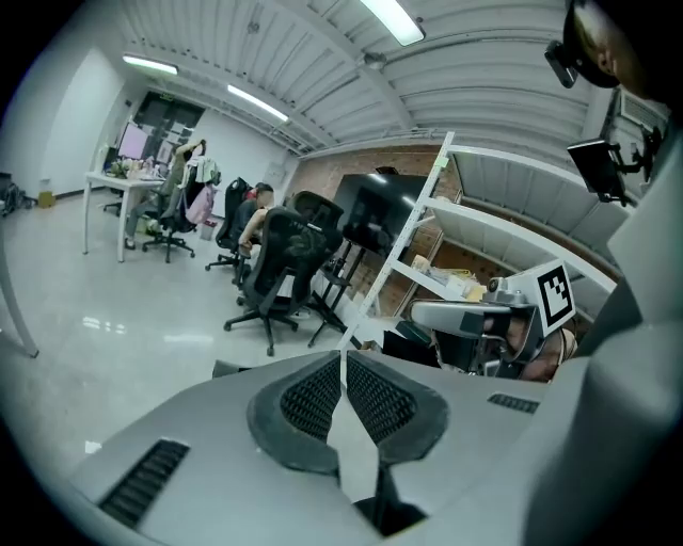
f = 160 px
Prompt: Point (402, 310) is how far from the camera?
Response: Point (402, 310) sits about 1.434 m away.

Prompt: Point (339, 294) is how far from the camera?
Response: Point (339, 294) sits about 1.714 m away.

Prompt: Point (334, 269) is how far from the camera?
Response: Point (334, 269) sits about 1.607 m away.

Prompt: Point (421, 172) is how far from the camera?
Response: Point (421, 172) sits about 1.578 m away.

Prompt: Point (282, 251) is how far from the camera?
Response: Point (282, 251) sits about 0.920 m away.

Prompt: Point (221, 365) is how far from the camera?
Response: Point (221, 365) sits about 0.492 m away.

